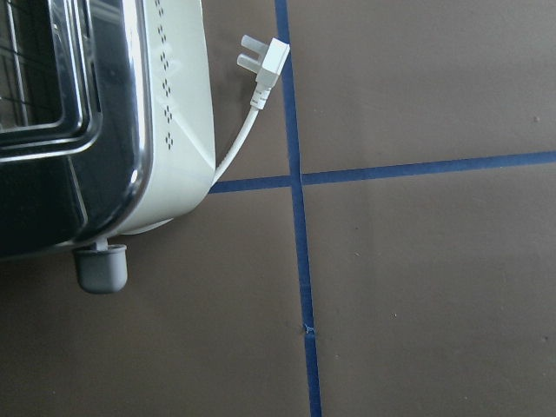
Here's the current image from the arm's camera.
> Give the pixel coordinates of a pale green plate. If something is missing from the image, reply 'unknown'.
unknown
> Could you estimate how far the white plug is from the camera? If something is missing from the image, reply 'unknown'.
It's 31.0 cm away.
